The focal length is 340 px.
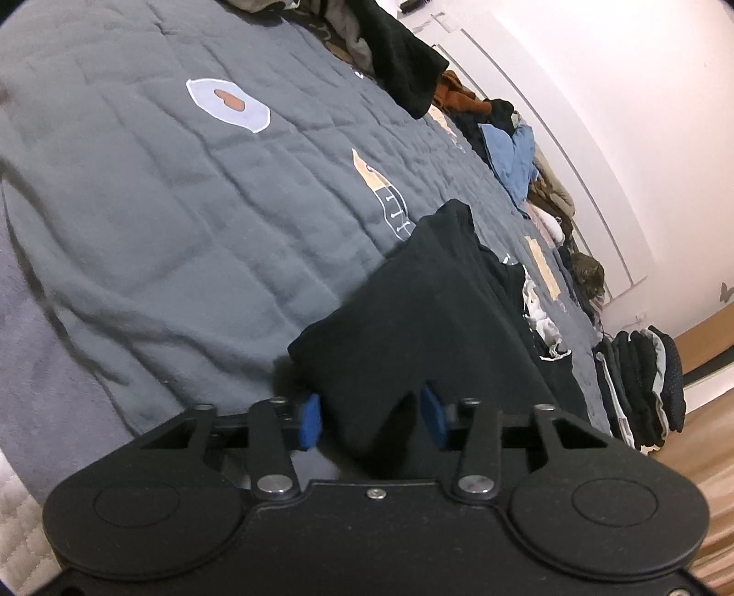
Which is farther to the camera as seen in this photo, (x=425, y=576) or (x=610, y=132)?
(x=610, y=132)

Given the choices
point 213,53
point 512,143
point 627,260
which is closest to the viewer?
point 213,53

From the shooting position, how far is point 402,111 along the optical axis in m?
0.510

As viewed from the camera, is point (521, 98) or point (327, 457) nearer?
point (327, 457)

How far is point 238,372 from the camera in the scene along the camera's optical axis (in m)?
0.126

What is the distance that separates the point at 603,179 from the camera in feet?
4.678

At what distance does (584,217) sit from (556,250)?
1.462 feet

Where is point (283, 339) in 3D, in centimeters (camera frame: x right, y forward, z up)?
(-4.2, 15.1, -1.7)

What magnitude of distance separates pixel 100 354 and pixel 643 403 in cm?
106.8

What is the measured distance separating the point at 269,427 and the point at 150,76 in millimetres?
223

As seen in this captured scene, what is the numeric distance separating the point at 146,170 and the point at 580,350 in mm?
934

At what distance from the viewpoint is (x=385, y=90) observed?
50.5cm

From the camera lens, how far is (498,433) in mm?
78

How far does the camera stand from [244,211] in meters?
0.167

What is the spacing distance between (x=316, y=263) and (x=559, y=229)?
1.528 metres

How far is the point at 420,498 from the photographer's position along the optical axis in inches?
2.17

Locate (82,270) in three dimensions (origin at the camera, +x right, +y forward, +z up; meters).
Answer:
(-0.109, 0.092, 0.012)

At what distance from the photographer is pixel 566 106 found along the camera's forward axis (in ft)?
4.380

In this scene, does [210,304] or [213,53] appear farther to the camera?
[213,53]

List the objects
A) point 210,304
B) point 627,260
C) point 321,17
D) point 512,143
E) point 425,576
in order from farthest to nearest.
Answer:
point 627,260
point 512,143
point 321,17
point 210,304
point 425,576

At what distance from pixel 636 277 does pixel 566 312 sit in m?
1.228

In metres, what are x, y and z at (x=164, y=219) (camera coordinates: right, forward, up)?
(-0.094, 0.128, 0.037)

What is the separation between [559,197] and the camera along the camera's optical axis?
4.518 feet
